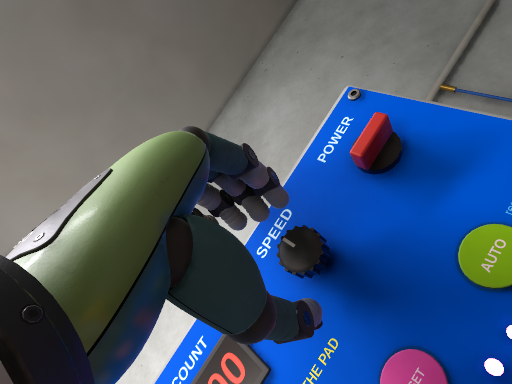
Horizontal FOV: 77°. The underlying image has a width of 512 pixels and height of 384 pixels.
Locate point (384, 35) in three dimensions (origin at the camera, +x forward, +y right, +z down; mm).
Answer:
(1431, 570, -694)

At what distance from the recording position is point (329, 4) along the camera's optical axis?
1.704 meters

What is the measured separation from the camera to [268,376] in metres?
0.205

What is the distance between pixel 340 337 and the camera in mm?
193

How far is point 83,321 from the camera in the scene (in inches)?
2.67

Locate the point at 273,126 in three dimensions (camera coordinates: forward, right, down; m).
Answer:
(1.555, 0.084, -0.315)

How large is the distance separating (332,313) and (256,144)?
1398mm

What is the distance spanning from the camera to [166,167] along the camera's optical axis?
109 millimetres

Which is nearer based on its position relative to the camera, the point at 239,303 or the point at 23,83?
the point at 239,303

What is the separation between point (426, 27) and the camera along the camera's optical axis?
52.55 inches

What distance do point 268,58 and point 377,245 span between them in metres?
1.758

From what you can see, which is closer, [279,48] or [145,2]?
[145,2]

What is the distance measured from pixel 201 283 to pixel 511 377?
0.155 meters

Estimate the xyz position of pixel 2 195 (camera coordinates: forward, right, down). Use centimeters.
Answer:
(125.5, -98.6, 1.4)

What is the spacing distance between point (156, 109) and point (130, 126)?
14.8cm

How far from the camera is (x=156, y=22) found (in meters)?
1.388

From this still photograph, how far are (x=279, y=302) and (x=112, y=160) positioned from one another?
1529 millimetres

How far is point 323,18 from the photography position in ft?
5.524

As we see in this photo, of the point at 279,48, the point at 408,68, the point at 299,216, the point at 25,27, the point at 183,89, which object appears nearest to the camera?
the point at 299,216

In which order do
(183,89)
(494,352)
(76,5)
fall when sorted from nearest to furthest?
1. (494,352)
2. (76,5)
3. (183,89)

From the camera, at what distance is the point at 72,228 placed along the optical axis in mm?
83

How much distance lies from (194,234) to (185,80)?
1.620 m

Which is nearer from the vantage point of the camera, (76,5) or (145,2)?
(76,5)
